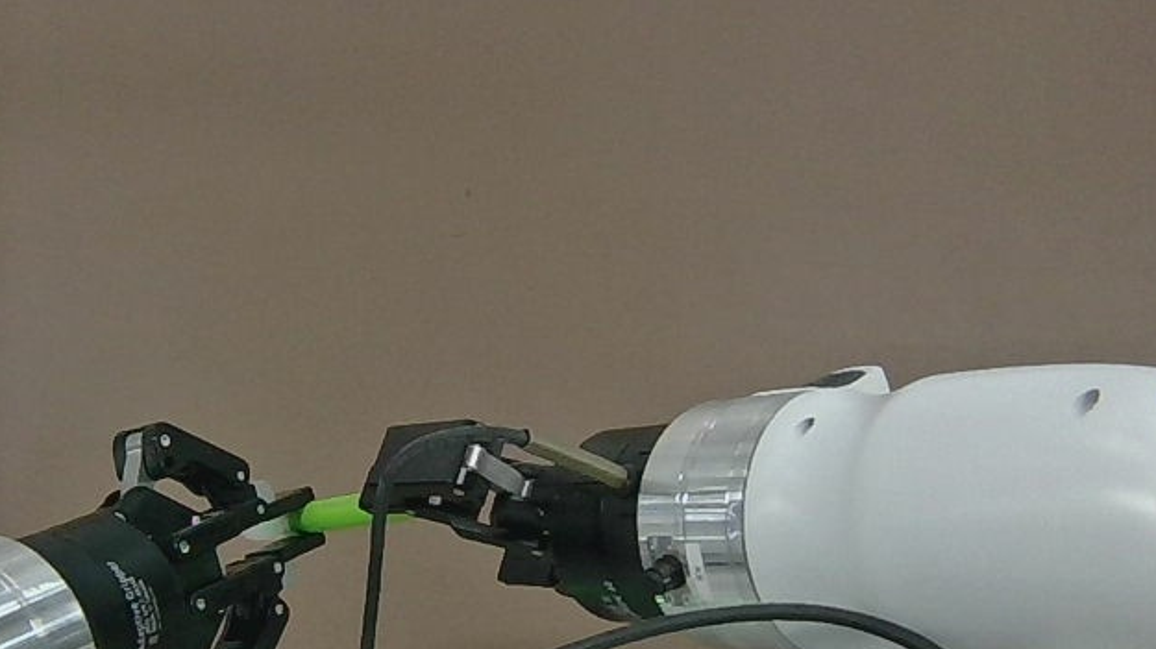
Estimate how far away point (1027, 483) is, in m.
0.321
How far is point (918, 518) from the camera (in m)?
0.344
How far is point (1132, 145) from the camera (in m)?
0.923
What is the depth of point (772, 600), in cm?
39.7
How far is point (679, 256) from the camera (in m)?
0.899
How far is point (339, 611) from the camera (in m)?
0.861
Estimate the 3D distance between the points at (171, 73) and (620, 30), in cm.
33.0
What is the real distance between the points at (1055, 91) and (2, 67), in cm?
76.6
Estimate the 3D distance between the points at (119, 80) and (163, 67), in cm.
3.4
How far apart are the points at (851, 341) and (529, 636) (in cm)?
30.8
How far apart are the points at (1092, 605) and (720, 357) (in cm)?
58.3
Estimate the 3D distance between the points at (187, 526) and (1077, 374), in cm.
35.7
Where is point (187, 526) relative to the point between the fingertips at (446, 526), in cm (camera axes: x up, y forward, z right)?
0.3, -4.4, -11.1
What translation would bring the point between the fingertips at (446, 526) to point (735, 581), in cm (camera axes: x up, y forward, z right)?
-0.2, -19.3, 9.4
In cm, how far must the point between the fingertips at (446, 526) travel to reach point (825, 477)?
24.8
